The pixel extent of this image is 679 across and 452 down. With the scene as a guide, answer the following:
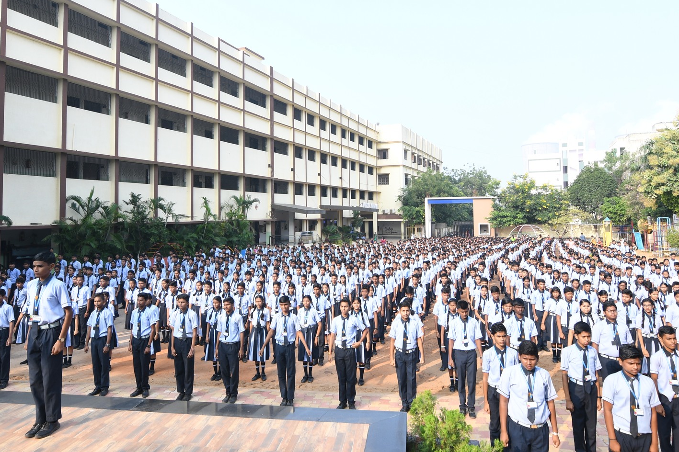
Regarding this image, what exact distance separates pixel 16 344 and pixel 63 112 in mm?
9498

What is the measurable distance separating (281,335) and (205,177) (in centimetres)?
1974

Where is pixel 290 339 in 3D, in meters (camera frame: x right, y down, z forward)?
(-0.65, 1.47, 6.44)

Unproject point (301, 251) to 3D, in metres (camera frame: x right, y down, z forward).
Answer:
(-1.79, 1.13, 22.62)

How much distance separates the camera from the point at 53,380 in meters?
4.63

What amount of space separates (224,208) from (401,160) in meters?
26.3

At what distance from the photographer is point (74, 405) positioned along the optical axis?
538cm

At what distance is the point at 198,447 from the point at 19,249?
16.4 m

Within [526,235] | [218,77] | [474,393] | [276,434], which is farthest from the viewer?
[526,235]

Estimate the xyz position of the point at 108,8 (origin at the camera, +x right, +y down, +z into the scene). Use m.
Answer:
(-9.28, -8.76, 18.70)

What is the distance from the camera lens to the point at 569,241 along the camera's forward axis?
3128 centimetres

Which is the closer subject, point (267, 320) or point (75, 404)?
point (75, 404)

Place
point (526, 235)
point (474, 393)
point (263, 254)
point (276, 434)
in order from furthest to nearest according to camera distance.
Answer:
point (526, 235)
point (263, 254)
point (474, 393)
point (276, 434)

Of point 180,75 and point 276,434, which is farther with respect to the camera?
point 180,75

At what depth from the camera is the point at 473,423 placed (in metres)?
6.28

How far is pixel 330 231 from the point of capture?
3359 centimetres

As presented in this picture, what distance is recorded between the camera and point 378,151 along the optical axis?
1913 inches

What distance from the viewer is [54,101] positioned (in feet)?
55.7

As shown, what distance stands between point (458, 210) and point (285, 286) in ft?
138

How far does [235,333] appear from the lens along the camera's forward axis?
260 inches

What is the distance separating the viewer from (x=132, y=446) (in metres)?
4.47

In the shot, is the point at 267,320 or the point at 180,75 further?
the point at 180,75

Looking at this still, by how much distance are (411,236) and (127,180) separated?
29.6m
